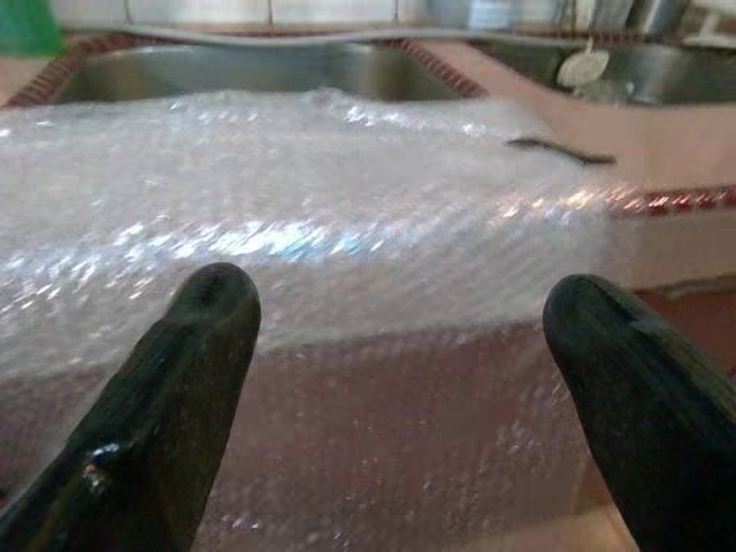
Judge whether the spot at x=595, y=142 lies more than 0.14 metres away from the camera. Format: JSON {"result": true}
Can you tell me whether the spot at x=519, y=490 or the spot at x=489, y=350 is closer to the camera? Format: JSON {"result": "spot at x=489, y=350"}
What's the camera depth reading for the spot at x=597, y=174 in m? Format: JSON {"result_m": 0.288}
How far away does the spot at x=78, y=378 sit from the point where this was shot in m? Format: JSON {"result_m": 0.225}
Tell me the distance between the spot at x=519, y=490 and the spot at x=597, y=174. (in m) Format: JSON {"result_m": 0.255}
